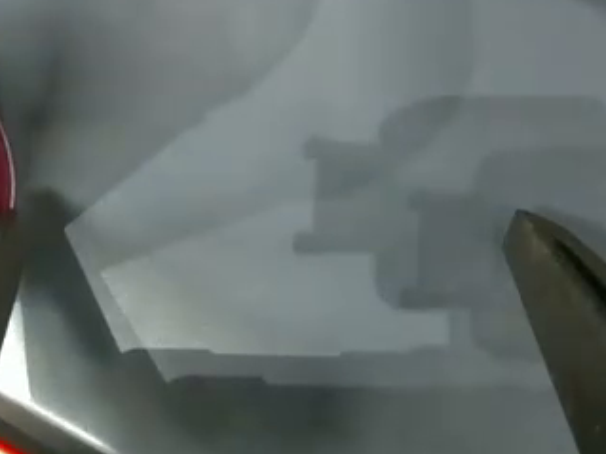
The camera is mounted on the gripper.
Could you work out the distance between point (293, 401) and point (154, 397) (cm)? 3 cm
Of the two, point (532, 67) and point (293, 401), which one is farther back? Point (532, 67)
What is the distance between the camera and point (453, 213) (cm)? 14 cm
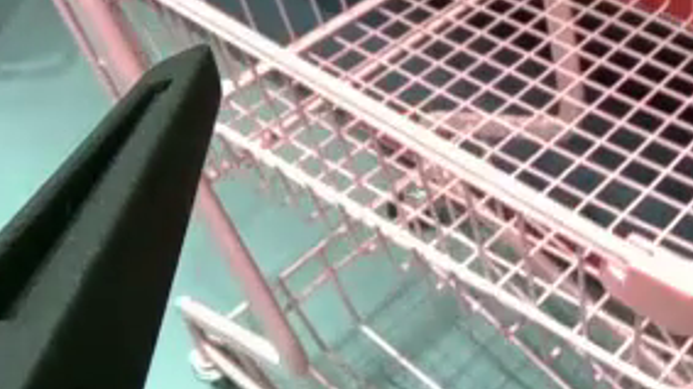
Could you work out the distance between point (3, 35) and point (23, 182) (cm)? 42 cm
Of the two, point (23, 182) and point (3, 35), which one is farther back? Point (3, 35)
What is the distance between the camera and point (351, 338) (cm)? 107 cm
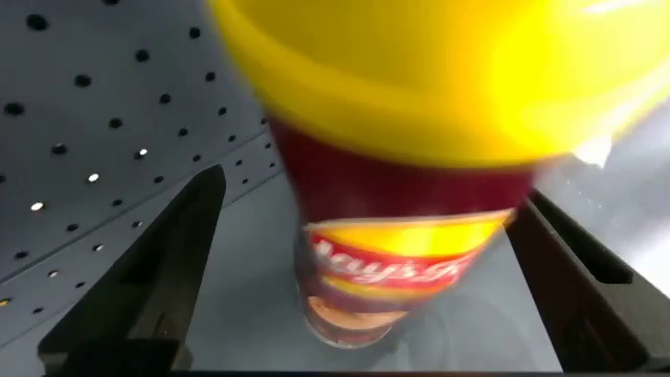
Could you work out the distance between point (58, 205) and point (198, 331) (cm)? 11 cm
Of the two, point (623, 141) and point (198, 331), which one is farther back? Point (623, 141)
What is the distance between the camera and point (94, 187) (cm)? 19 cm
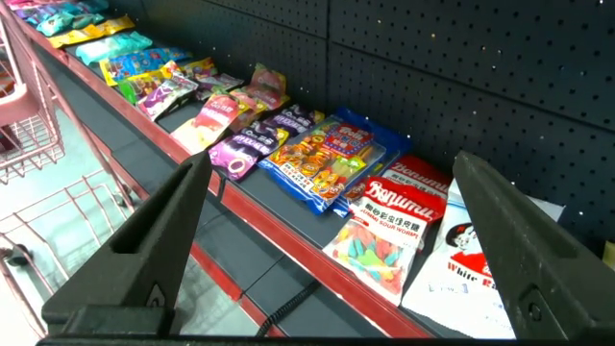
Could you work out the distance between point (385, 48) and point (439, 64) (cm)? 10 cm
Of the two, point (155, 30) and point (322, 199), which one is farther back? Point (155, 30)
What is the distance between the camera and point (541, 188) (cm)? 51 cm
